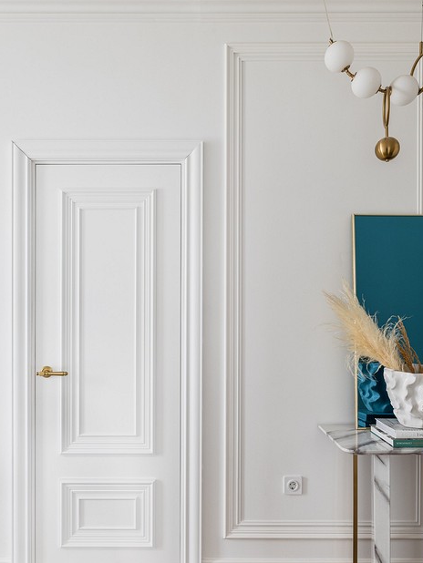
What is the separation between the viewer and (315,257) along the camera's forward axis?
2.66m

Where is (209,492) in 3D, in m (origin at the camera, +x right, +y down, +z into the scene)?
(-0.01, 1.00, 2.62)

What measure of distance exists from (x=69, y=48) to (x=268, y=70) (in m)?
0.94

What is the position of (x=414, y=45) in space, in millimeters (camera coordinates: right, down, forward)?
(950, -1105, 2660)

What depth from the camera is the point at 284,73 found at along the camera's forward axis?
2673 mm

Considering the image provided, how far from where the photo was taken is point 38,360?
2666 mm

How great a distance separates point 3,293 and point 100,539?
1253mm

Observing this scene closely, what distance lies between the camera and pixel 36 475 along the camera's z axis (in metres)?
2.64

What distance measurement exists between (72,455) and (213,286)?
105cm

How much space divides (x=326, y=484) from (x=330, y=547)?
30 cm

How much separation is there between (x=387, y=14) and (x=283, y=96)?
0.61m

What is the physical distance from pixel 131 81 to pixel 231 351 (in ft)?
4.42

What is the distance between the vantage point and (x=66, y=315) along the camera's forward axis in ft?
8.79

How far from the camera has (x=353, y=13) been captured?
2662 millimetres

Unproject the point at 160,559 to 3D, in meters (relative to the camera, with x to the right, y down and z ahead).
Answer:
(-0.24, 1.32, 2.62)

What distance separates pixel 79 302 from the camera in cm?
268

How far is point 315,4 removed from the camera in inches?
105

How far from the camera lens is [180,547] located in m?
2.60
